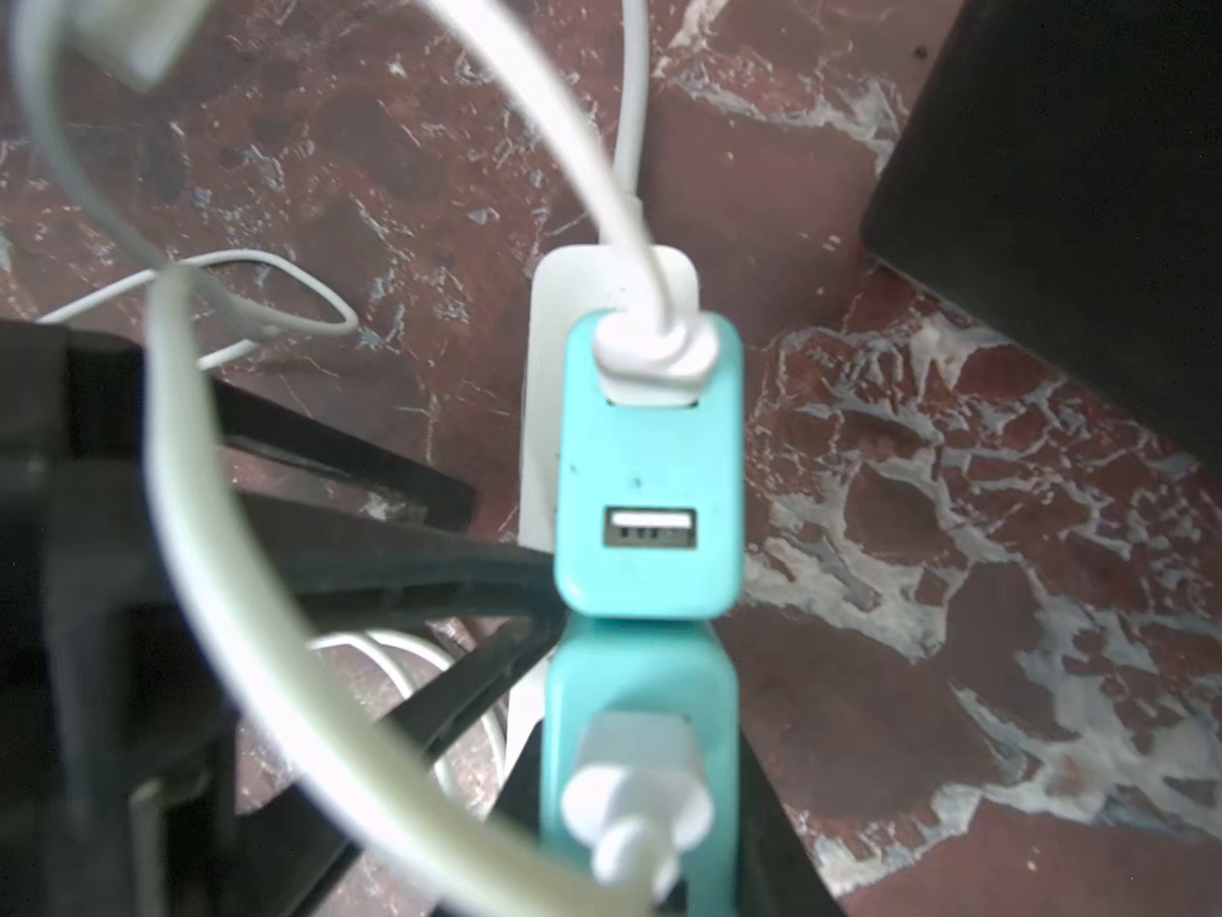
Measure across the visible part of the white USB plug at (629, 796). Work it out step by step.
True size ~ 1.6 cm
Endpoints: (570, 778), (712, 823)
Apparent size = sqrt((712 - 570)**2 + (823 - 778)**2) = 149 px
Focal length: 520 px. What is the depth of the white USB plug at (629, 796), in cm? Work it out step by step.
Distance = focal length * true size / apparent size = 520 * 1.6 / 149 = 5.6 cm
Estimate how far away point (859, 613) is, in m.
0.132
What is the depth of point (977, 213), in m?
0.101
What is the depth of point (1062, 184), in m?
0.085
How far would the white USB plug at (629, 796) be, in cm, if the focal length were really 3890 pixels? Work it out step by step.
Distance = focal length * true size / apparent size = 3890 * 1.6 / 149 = 41.8 cm
